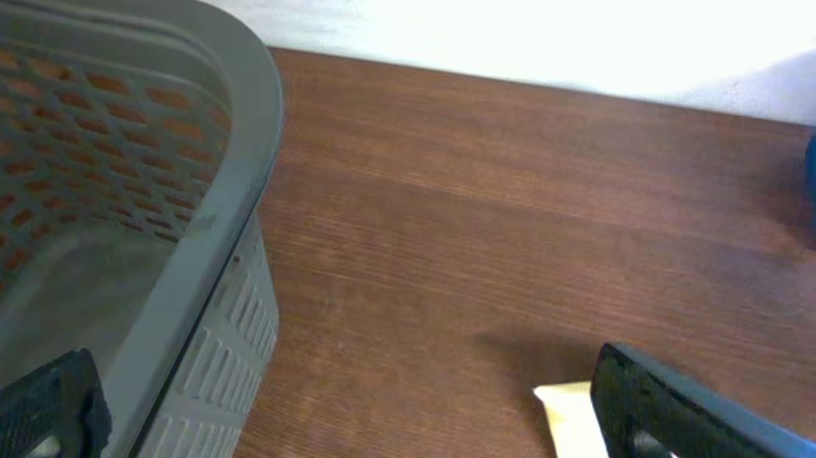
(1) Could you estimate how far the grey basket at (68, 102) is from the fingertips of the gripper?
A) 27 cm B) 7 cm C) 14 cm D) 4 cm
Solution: A)
